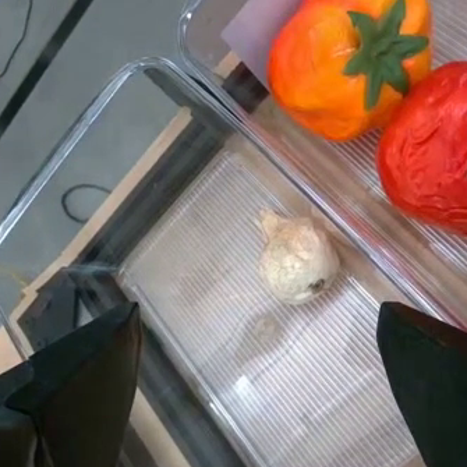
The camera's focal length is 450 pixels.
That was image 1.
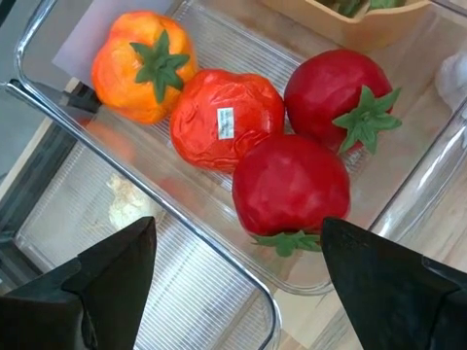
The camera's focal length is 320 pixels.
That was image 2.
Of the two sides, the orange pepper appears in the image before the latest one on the right.
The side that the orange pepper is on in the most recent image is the left.
